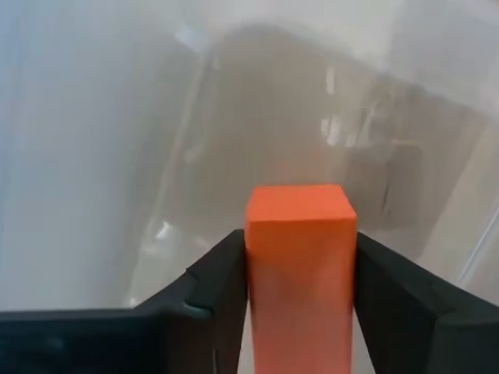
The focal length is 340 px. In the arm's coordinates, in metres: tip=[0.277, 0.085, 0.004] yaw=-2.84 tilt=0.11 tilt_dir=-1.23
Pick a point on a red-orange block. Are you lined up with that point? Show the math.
Red-orange block: at (299, 217)
Spot straight below the gripper: (307, 248)
Error right in the picture ≈ -0.004 m
Error up in the picture ≈ 0.017 m
Picture right, in the arm's axes = (cos(yaw), sin(yaw)) = (cos(-2.84), sin(-2.84)) = (-0.955, -0.297)
Picture up, in the arm's axes = (-sin(yaw), cos(yaw)) = (0.297, -0.955)
Move = error right × picture right + error up × picture up = -0.004 × (-0.955, -0.297) + 0.017 × (0.297, -0.955) = (0.009, -0.015) m
New position = tip + move = (0.277, 0.085) + (0.009, -0.015) = (0.286, 0.070) m
Distance to move = √(0.009² + (-0.015)²) = 0.017 m
Lined up (within 0.02 m)? 0.017 < 0.02, so yes
